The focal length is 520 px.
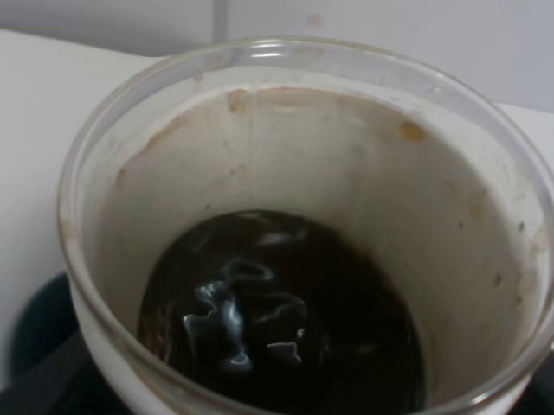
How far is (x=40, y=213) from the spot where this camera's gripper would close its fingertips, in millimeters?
280

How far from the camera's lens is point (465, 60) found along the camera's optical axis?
0.399 metres

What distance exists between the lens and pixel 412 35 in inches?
15.38

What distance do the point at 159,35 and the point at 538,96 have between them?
1.016ft

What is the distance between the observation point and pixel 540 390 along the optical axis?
93mm

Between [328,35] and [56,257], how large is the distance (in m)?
0.254

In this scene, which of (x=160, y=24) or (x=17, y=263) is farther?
(x=160, y=24)

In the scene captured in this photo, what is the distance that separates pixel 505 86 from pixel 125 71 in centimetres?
30.0

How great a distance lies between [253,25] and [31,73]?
18.0 cm

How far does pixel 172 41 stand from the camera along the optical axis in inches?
17.43

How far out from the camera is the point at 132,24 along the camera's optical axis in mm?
436

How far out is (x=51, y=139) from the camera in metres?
0.382

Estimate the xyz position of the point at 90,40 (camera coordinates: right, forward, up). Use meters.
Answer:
(-0.161, 0.460, 0.149)

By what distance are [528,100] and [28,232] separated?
0.382 meters

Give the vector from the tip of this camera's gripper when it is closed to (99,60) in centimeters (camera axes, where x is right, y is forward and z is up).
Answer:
(-14.8, 30.8, 15.3)

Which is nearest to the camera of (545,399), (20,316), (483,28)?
(545,399)

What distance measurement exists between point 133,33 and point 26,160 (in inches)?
5.77

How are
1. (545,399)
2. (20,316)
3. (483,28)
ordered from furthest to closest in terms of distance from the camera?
(483,28) → (20,316) → (545,399)

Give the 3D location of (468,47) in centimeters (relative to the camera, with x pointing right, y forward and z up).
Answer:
(14.3, 38.9, 12.1)

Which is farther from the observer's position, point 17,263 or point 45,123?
point 45,123

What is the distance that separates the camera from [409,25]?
0.384 metres

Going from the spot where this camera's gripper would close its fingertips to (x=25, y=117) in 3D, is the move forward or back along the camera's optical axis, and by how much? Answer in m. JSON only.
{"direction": "forward", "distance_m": 0.273}

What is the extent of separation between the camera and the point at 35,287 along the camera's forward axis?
31.9 centimetres

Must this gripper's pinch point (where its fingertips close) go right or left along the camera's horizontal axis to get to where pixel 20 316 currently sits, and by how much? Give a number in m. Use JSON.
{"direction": "left", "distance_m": 0.153}

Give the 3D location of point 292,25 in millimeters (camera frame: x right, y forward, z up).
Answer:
(13, 404, 143)

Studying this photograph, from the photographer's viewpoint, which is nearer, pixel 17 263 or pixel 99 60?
pixel 17 263

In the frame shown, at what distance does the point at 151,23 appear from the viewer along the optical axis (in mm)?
431
